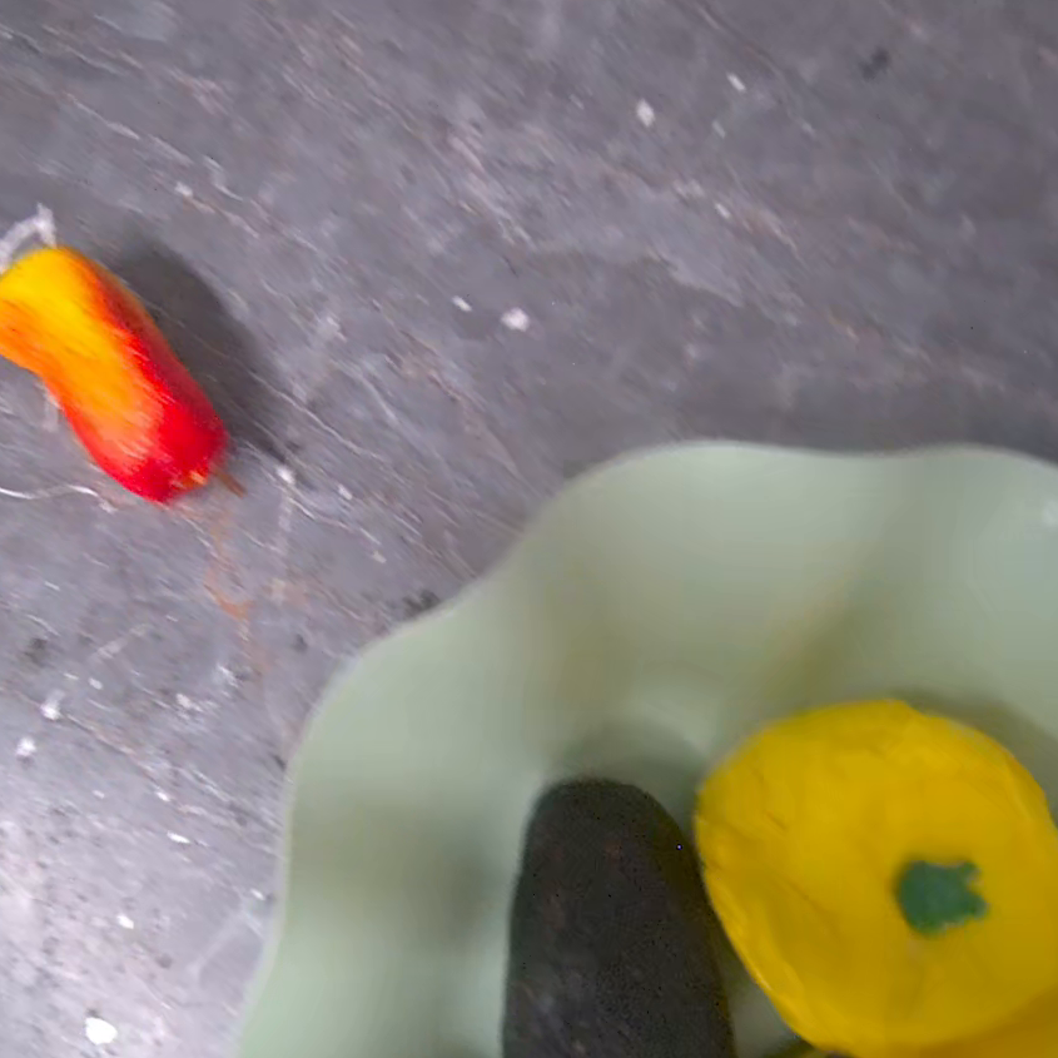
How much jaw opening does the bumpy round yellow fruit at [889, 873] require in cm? 6.3 cm.
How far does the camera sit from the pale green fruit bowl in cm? 18.0 cm.
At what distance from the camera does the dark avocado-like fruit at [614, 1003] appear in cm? 16.2 cm.
